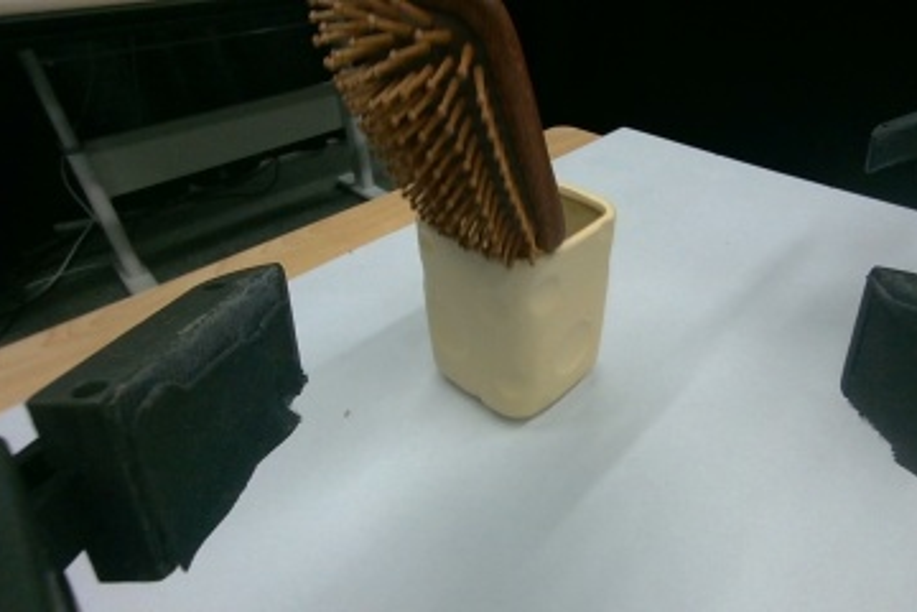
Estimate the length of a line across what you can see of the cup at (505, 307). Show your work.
Physical size ≈ 9.9 cm
Edges: (426, 316), (606, 297)
Apparent size = √((606 − 426)² + (316 − 297)²) = 181 px
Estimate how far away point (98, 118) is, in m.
1.536
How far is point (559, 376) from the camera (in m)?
0.307
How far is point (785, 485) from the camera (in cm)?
28.6
